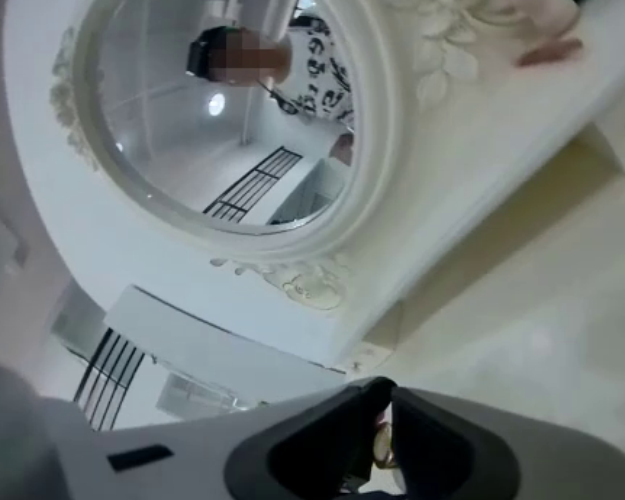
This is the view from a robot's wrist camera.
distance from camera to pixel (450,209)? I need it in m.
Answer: 0.167 m
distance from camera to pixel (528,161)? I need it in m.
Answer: 0.089 m
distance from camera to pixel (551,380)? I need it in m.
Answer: 0.080 m
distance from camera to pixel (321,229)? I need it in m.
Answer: 0.330 m
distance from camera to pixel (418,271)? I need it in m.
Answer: 0.189 m
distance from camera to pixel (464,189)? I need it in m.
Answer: 0.155 m
